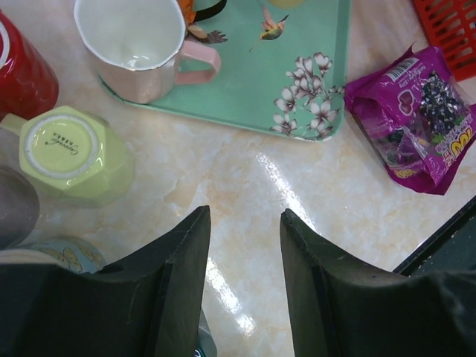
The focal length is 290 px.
If the gripper moves right in the camera's view, relative to the white barcode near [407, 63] is it heading away from it or toward it? Answer: toward it
Trading the positions of the purple pouch and the mug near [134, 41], which of them, the purple pouch or the mug, moves to the left? Answer: the purple pouch
If the mug stays put and the white barcode is nudged so they touch, which way is the white barcode nudged, right or left, as the camera sees it? Answer: left
If rows were numbered upward starting from the bottom edge, which of the purple pouch or the mug would be in a higher-numbered row? Answer: the mug
Viewing the camera frame through a mirror by mistake, on which side of the gripper would the purple pouch seem to be, left or right? Answer: left
